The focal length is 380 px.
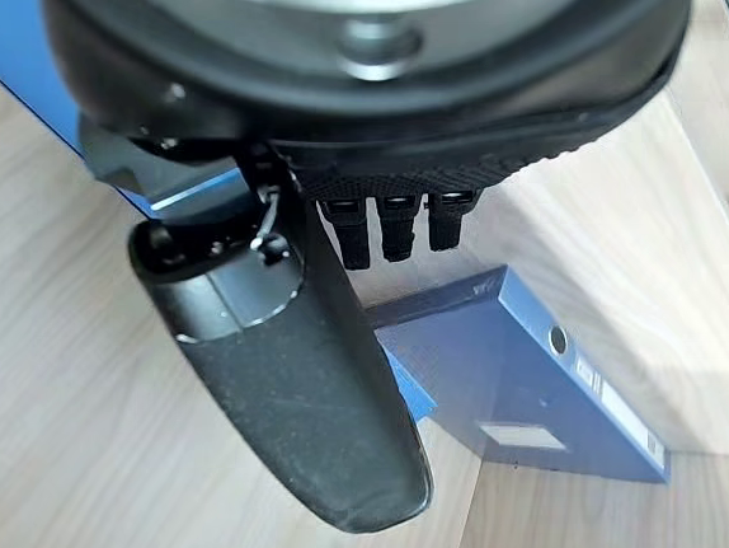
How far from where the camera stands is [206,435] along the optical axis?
0.991 feet

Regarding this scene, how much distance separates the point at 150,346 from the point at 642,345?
364 mm

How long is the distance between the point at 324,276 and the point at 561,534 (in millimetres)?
467

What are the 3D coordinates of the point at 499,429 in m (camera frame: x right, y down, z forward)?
(0.147, 0.170, 0.414)

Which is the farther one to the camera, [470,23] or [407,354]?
[407,354]

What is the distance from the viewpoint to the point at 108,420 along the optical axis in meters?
0.26

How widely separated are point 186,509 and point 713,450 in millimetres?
455

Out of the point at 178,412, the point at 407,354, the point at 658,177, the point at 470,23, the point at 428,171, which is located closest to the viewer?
the point at 470,23

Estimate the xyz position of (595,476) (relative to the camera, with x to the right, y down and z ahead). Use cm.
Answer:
(24.6, 21.6, 40.4)

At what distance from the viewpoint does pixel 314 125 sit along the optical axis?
0.173 ft

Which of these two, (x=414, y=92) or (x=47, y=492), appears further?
(x=47, y=492)

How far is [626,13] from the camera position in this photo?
40mm

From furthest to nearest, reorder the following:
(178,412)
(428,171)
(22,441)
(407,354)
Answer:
(407,354)
(178,412)
(22,441)
(428,171)

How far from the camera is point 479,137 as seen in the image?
5.6 centimetres

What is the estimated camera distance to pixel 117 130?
2.17 inches

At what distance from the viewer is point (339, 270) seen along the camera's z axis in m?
0.08

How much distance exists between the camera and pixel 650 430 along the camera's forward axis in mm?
349

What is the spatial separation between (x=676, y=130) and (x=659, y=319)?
0.14 m

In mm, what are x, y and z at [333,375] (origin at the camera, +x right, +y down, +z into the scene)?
(-6, 20, 74)

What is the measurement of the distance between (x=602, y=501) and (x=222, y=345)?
0.47m

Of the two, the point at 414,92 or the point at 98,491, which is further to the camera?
the point at 98,491

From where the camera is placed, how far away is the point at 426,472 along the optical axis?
10.3 centimetres

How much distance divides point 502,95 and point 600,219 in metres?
0.20
